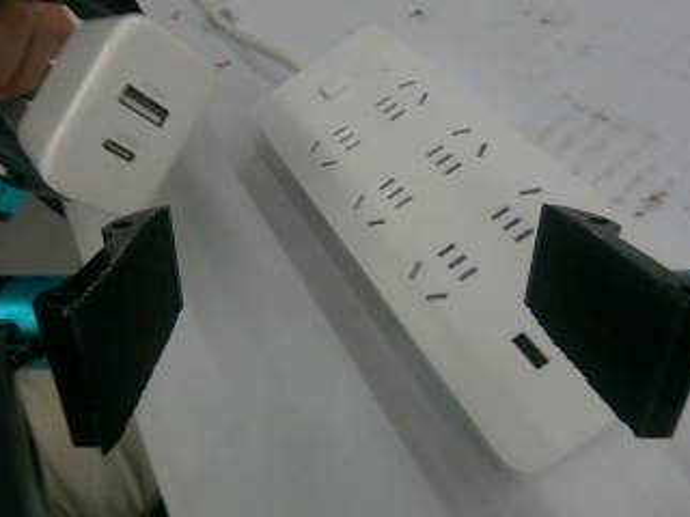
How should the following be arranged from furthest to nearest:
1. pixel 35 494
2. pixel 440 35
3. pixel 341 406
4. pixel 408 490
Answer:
pixel 440 35 > pixel 341 406 > pixel 408 490 > pixel 35 494

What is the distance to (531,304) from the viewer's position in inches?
4.49

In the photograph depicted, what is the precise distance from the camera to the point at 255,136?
0.286 m

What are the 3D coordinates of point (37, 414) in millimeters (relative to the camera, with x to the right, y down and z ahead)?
(-263, 134, 382)

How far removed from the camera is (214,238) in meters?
0.257

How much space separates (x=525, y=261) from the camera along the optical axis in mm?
172

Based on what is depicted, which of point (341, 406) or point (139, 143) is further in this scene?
point (341, 406)

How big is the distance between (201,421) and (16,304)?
5.84 inches

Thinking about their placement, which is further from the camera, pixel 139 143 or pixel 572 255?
pixel 139 143

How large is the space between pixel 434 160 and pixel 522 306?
0.074 meters

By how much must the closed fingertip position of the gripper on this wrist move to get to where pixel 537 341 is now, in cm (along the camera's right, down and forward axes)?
(6.1, 2.1, 4.5)

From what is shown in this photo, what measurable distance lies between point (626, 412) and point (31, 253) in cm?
175.1

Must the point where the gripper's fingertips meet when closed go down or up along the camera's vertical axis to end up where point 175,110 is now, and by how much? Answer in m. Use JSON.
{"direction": "up", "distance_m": 0.055}

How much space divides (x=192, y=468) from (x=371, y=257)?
0.120 metres

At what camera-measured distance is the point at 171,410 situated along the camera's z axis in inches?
8.49

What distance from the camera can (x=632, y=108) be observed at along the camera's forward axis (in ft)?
0.729

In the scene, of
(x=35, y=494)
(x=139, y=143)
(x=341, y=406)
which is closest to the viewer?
(x=35, y=494)

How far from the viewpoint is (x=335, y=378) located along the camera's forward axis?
202mm

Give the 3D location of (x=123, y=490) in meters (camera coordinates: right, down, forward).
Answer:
(-0.186, 0.196, 0.382)

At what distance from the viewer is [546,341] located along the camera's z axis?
6.19 inches

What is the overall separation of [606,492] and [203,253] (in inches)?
8.10

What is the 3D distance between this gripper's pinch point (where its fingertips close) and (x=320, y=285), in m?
0.113

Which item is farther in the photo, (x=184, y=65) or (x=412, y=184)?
(x=412, y=184)

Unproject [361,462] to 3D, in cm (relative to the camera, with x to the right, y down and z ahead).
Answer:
(0.6, 8.0, 18.3)

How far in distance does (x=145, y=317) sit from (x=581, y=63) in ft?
0.804

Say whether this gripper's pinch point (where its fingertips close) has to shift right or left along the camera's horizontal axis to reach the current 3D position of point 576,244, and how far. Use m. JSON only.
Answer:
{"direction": "right", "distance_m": 0.044}

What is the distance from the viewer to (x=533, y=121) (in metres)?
0.234
